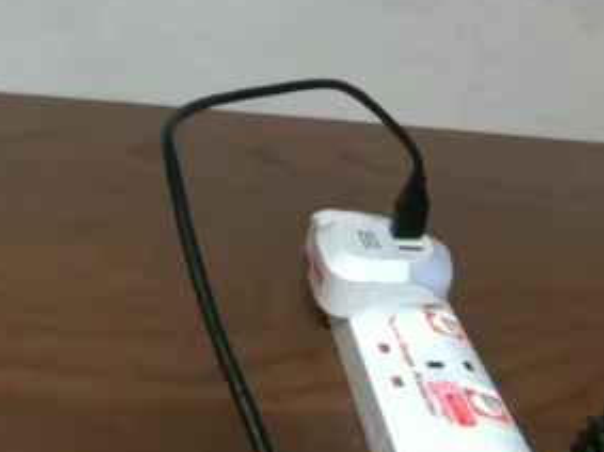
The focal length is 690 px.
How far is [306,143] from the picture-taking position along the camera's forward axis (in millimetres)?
574

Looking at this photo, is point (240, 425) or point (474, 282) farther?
point (474, 282)

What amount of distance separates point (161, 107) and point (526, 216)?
1.007 ft

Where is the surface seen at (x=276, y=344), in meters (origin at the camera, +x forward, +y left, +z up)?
(0.361, 0.014, -0.061)

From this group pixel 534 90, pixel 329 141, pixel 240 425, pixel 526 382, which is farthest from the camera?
pixel 534 90

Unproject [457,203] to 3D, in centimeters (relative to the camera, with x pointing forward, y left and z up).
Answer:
(52.8, -11.3, 1.7)

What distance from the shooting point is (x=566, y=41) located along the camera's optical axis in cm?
64.8

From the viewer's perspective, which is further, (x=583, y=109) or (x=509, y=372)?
(x=583, y=109)

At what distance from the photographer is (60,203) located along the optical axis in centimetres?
43.8

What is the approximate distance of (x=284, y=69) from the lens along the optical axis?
61.3 cm

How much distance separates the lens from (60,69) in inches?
22.63

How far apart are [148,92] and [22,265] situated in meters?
0.26

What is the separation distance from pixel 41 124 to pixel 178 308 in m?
0.24

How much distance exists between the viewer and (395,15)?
60.6 centimetres

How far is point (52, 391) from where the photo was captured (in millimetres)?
307

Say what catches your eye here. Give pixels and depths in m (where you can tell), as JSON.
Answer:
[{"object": "strip", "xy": [432, 395], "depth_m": 0.319}, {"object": "black cable", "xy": [216, 318]}]

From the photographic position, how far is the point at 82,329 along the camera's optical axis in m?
0.34

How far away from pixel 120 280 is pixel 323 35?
0.32m
